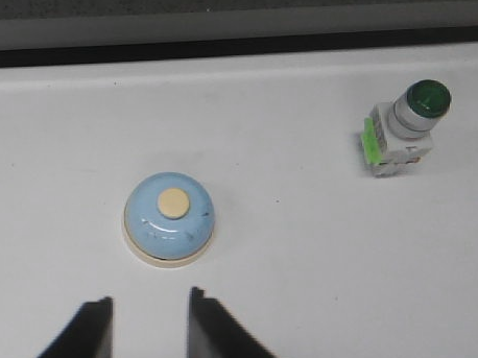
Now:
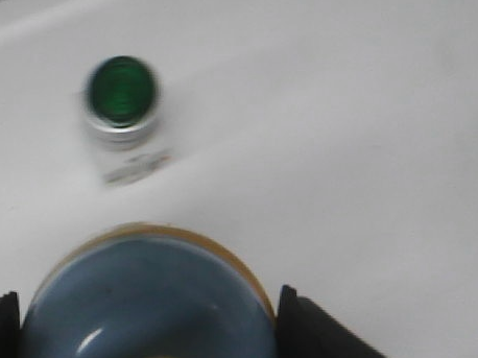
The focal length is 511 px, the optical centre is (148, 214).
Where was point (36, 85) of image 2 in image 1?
[328, 103]
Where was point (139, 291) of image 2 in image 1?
out of view
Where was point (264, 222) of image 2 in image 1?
[462, 231]
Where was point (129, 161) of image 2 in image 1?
[406, 148]
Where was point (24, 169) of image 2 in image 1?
[309, 148]
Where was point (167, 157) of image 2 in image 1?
[403, 170]
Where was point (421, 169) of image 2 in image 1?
out of view
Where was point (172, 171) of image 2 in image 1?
[405, 180]
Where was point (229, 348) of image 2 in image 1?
out of view
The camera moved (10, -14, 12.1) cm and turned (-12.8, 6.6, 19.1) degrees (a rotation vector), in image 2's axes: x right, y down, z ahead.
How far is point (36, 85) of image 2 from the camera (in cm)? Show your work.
In image 1: (328, 103)
Lens distortion: small
Without the rotation = (328, 103) rotated by (12.8, -6.6, -19.1) degrees = (210, -66)
Parallax in x = 210 - 36 = 174 px
Pixels from centre = 210 - 148 = 62 px
Depth = (focal length * move right - pixels from centre * move ahead) / parallax = (511 * 10 - 62 * 12.1) / 174 = (5110 - 750.2) / 174 = 4359.8 / 174 = 25.1 cm
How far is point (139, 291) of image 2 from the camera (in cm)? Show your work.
In image 1: out of view, so can't triangulate
Depth by eye: about 9.8 cm
